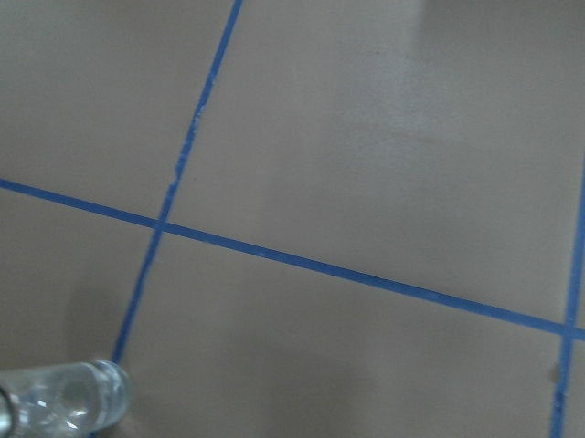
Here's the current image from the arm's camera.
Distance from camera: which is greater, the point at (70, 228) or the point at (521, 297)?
point at (70, 228)
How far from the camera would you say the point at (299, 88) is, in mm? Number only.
462
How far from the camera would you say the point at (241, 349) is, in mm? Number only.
406
